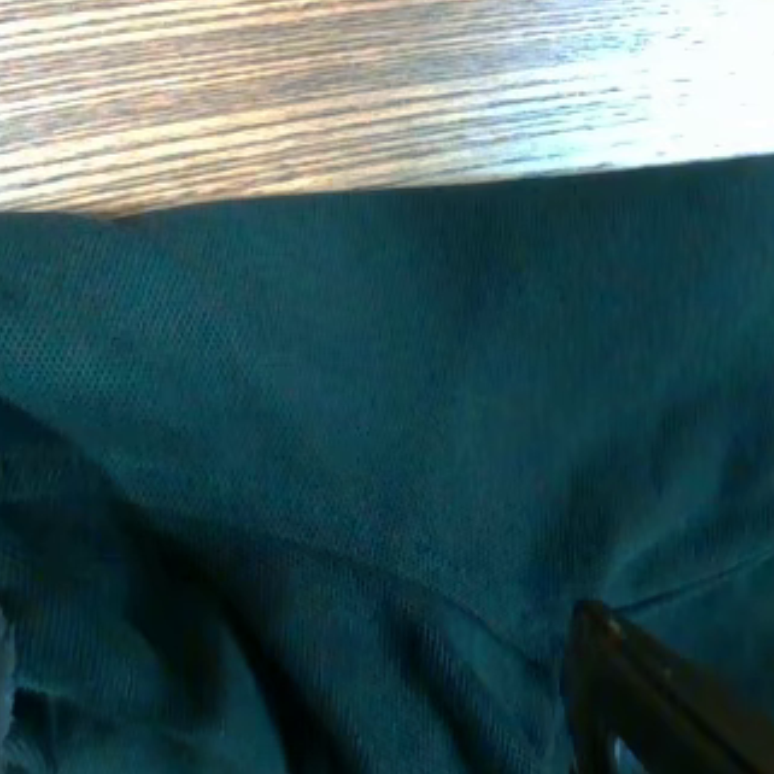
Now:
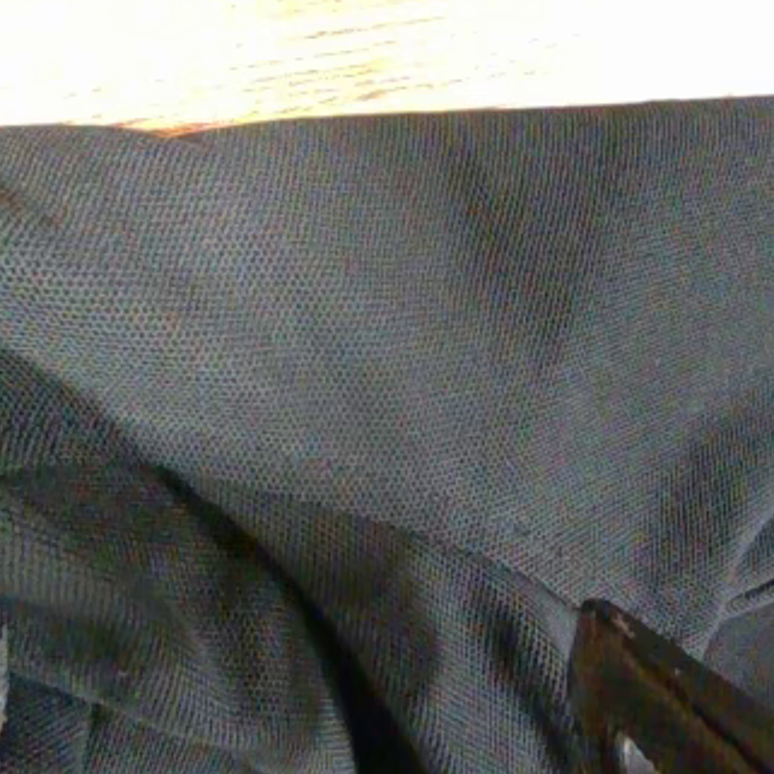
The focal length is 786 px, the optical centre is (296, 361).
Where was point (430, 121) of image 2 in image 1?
[332, 201]
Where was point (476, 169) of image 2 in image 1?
[371, 242]
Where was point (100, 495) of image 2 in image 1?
[59, 525]
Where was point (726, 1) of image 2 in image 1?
[591, 89]
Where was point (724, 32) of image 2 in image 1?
[591, 115]
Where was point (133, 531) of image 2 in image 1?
[89, 556]
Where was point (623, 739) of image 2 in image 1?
on the gripper
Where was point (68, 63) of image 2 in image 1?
[29, 158]
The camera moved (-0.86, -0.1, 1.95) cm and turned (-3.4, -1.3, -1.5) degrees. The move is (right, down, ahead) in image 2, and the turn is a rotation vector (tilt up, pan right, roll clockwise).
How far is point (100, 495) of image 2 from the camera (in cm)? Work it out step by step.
In image 1: (59, 525)
Lens distortion: small
Corrected for the turn = (59, 525) rotated by (3.4, 1.3, 1.5) degrees = (77, 470)
Disparity in y = 470 - 495 = -25 px
Pixels from centre = 470 - 361 = 109 px
Depth = (focal length * move down - pixels from centre * move ahead) / disparity = (786 * (-0.1) - 109 * 1.95) / (-25) = (-78.6 - 212.55) / (-25) = -291.15 / (-25) = 11.6 cm
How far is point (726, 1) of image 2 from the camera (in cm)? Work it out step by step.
In image 1: (591, 89)
Lens distortion: small
Corrected for the turn = (591, 89) rotated by (3.4, 1.3, 1.5) degrees = (626, 41)
Disparity in x = 626 - 726 = -100 px
Pixels from centre = 626 - 296 = 330 px
Depth = (focal length * move right - pixels from centre * move ahead) / disparity = (786 * (-0.86) - 330 * 1.95) / (-100) = (-675.96 - 643.5) / (-100) = -1319.46 / (-100) = 13.2 cm
